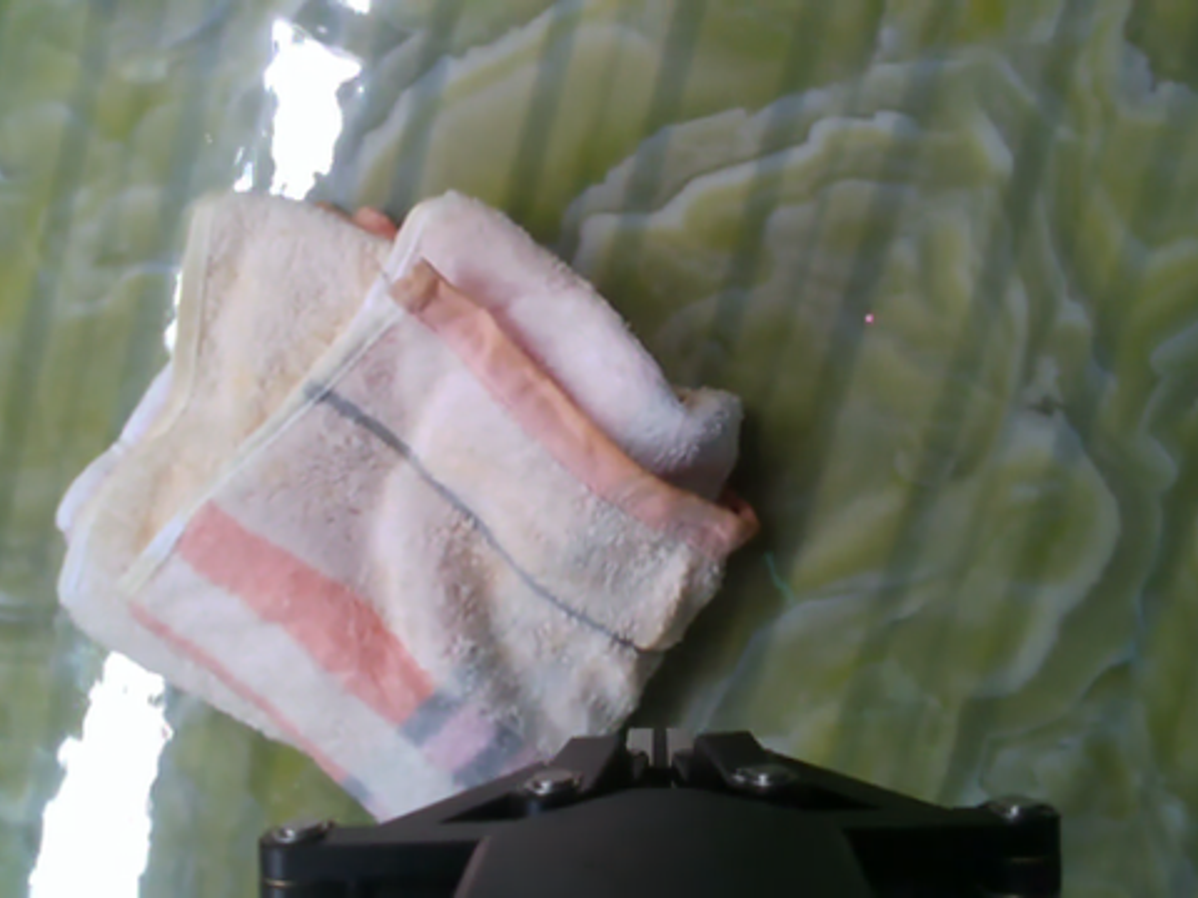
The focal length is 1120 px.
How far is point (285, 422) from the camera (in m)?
0.35
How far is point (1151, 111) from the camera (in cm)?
35.8
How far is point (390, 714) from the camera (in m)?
0.35
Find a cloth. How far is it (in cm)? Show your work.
Pixel: (415, 577)
Edges: (178, 350), (659, 654)
Apparent span = sqrt((659 - 178)**2 + (654 - 350)**2) = 569 px
True span ~ 17.7 cm
Depth = focal length * true span / apparent span = 1120 * 17.7 / 569 = 34.8 cm
